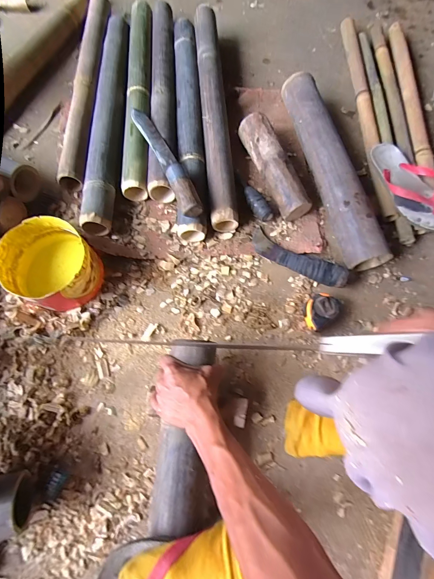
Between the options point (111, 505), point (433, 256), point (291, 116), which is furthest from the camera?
point (291, 116)

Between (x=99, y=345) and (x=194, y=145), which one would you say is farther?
(x=194, y=145)

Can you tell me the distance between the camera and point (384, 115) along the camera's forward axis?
681 mm

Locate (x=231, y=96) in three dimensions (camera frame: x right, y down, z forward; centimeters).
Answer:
(3.7, -48.5, 71.9)

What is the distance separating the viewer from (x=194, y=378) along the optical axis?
39.7 cm

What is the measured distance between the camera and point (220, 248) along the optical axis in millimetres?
597

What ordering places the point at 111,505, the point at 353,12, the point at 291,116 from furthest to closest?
the point at 353,12
the point at 291,116
the point at 111,505

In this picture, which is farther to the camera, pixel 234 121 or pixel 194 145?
pixel 234 121

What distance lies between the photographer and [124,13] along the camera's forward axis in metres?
0.873

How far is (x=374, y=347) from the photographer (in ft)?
1.049

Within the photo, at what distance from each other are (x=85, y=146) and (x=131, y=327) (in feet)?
1.357

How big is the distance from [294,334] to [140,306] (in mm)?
302

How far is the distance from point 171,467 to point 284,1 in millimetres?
1269

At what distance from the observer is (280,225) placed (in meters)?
0.613

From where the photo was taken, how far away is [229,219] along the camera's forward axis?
0.559 m

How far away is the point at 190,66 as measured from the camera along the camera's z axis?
2.299 ft

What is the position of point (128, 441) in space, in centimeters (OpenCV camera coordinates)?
(-14.9, 25.5, 48.7)

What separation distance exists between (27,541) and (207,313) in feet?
1.446

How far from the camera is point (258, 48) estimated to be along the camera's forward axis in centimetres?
80.9

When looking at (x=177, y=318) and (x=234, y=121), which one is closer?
(x=177, y=318)

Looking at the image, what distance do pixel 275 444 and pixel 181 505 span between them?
0.600ft

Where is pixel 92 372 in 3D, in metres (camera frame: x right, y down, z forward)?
(-0.222, 0.148, 0.516)

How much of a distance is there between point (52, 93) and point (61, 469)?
2.823 ft
